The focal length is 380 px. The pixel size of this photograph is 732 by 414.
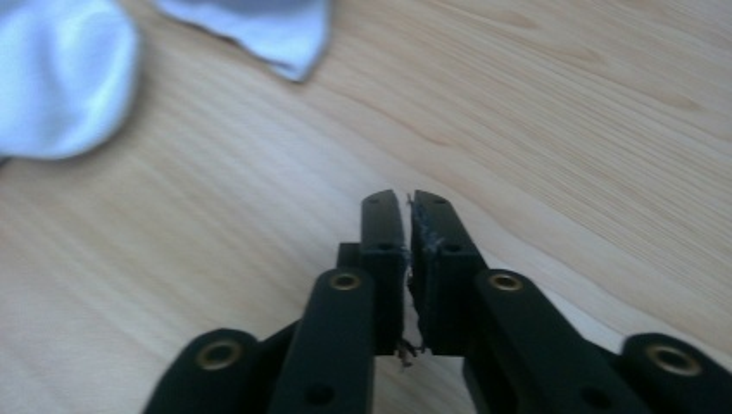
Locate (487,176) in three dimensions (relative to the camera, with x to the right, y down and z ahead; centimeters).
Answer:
(4.8, -1.2, 14.6)

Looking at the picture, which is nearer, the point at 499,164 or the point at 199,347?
the point at 199,347

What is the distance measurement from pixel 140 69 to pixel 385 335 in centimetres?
14.7

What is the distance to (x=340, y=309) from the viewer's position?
6.2 cm

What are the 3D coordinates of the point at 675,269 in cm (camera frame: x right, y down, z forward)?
(11.4, 2.3, 13.6)

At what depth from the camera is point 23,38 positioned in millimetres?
148

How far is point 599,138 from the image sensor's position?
0.527ft

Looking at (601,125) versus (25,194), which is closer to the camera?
(25,194)

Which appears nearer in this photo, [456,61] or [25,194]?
[25,194]

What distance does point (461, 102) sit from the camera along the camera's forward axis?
162 millimetres

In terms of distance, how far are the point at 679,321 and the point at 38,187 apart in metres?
0.22

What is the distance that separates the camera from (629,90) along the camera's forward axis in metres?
0.18

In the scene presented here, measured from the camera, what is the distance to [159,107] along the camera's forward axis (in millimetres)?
145

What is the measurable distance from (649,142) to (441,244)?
5.68 inches

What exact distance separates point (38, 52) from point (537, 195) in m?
0.20

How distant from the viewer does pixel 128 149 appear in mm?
136

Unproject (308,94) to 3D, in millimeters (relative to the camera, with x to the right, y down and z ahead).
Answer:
(-24, -47, 155)

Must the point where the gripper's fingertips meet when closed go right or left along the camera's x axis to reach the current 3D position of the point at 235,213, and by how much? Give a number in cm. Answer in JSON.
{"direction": "left", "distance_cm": 5.3}

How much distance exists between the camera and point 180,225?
0.409 ft

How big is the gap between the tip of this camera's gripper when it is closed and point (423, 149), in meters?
0.05

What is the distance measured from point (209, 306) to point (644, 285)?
148 millimetres

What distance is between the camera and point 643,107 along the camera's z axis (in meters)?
0.17

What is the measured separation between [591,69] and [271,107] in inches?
5.97

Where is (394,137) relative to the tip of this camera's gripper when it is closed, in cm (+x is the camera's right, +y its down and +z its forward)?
(0.3, -3.4, 3.7)

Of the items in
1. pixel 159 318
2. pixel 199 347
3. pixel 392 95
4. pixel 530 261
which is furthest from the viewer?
pixel 392 95

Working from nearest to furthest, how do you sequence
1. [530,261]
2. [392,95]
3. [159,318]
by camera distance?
1. [159,318]
2. [530,261]
3. [392,95]

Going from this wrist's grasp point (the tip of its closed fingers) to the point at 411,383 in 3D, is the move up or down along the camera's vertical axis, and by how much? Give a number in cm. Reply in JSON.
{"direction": "down", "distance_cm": 4.6}
